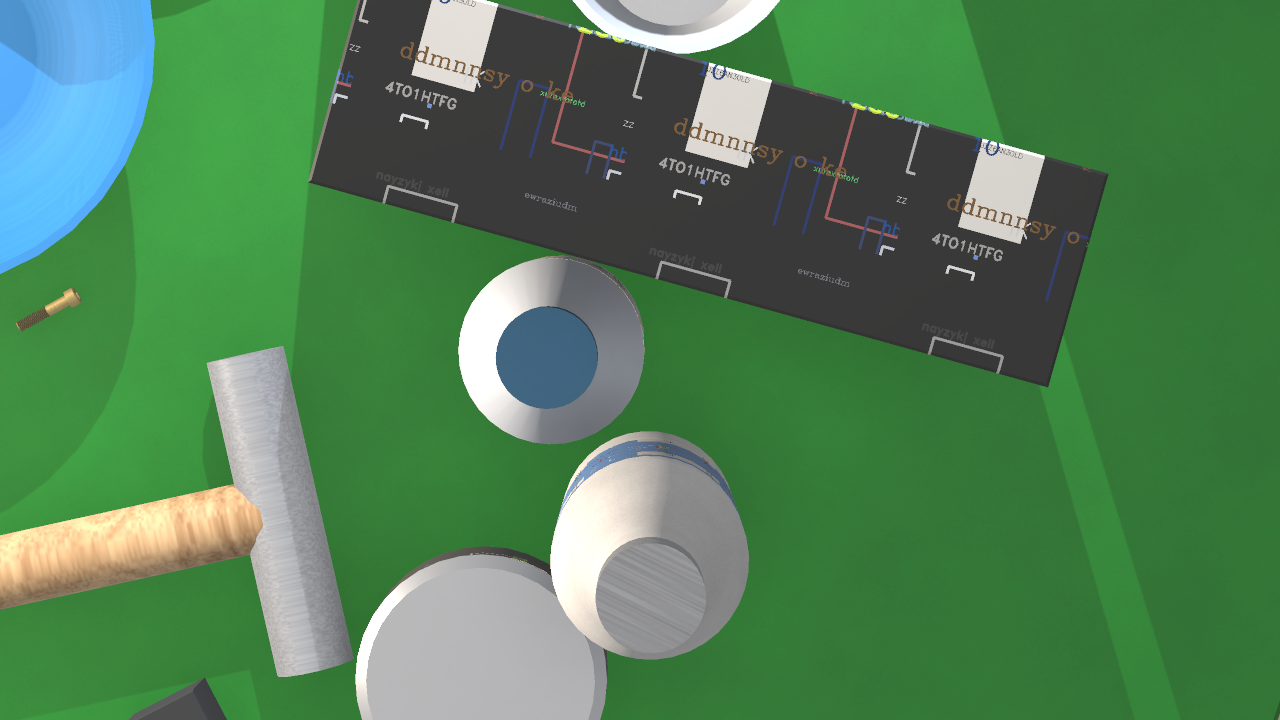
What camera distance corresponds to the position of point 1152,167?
104.9 centimetres

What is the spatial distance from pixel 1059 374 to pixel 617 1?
0.200 meters

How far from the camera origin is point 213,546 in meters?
1.030

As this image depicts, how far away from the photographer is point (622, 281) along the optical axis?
3.446ft

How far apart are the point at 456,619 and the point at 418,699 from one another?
0.030m

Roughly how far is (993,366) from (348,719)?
367 millimetres

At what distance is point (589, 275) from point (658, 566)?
14.2 cm

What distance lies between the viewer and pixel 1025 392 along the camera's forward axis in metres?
1.052

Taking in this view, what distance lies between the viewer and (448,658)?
3.349 ft

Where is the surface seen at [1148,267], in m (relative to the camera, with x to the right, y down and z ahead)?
(0.176, -0.032, 1.050)

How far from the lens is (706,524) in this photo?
0.891m

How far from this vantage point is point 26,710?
3.467ft

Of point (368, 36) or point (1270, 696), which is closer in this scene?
point (368, 36)

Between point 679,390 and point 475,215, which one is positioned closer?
point 475,215

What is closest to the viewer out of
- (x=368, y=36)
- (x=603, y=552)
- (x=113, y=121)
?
(x=368, y=36)

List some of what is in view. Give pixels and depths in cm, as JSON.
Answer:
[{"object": "bolt", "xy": [50, 309], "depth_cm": 104.6}, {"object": "box", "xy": [711, 179], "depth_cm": 76.7}]

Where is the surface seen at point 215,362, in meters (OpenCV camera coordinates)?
(-0.144, 0.001, 1.028)

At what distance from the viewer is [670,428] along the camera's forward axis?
105.3 centimetres
